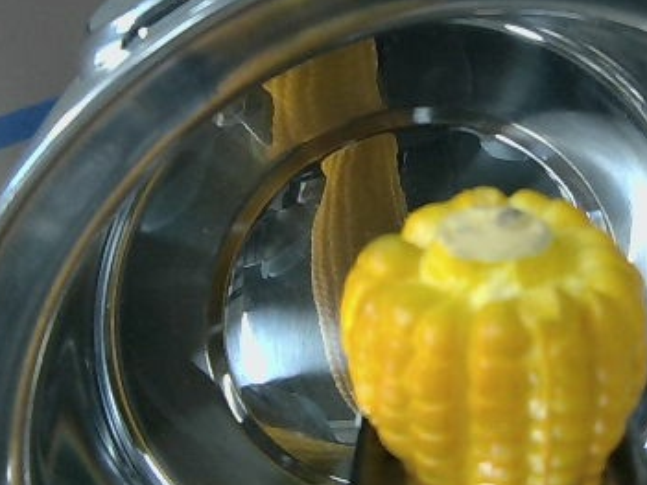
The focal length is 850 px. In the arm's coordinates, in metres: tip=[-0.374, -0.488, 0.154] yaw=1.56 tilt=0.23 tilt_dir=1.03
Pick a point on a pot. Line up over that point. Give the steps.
Pot: pixel (133, 373)
Spot straight below the gripper: (489, 447)
Gap right in the picture ≈ -0.077 m
Gap up in the picture ≈ -0.021 m (measured parallel to the ground, though from here the point appears above the landing spot)
Picture right, in the arm's axes = (cos(yaw), sin(yaw)) = (cos(1.56), sin(1.56)) = (0.011, 1.000)
Picture up, in the arm's axes = (-sin(yaw), cos(yaw)) = (-1.000, 0.011)
Move = gap right × picture right + gap up × picture up = -0.077 × (0.011, 1.000) + (-0.021) × (-1.000, 0.011) = (0.020, -0.077) m
Goal = tip + move = (-0.374, -0.488) + (0.020, -0.077) = (-0.354, -0.565) m
Distance to move = √(0.020² + (-0.077)²) = 0.080 m
Lined up to begin with (within 0.02 m)? 0.080 ≥ 0.02, so no
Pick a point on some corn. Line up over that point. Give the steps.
Corn: pixel (494, 321)
Spot straight below the gripper: (489, 447)
Gap right in the picture ≈ -0.008 m
Gap up in the picture ≈ 0.040 m
Picture right, in the arm's axes = (cos(yaw), sin(yaw)) = (cos(1.56), sin(1.56)) = (0.011, 1.000)
Picture up, in the arm's axes = (-sin(yaw), cos(yaw)) = (-1.000, 0.011)
Move = gap right × picture right + gap up × picture up = -0.008 × (0.011, 1.000) + 0.040 × (-1.000, 0.011) = (-0.040, -0.008) m
Goal = tip + move = (-0.374, -0.488) + (-0.040, -0.008) = (-0.414, -0.496) m
Distance to move = √((-0.040)² + (-0.008)²) = 0.041 m
Lined up to begin with (within 0.02 m)? 0.041 ≥ 0.02, so no
